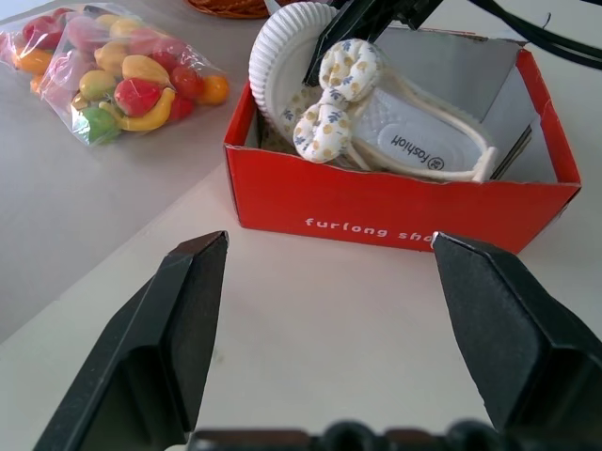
Q: How far is point (x=184, y=219) from where the picture was taken? [millimeters] Roughly is fine. Leave out the unit.
A: 273
Q: How far is point (x=257, y=88) from where the picture was taken? [millimeters] Roughly is fine. Leave out the unit.
A: 223
Q: How far is point (x=27, y=152) from where the picture was taken? [millimeters] Roughly is fine. Leave out the unit.
A: 315
Q: How far is point (x=424, y=103) from where the picture was taken? [millimeters] Roughly is fine. Leave out the unit.
A: 201
Q: How far is point (x=92, y=133) from where the picture was taken? [millimeters] Roughly is fine. Leave out the unit.
A: 276
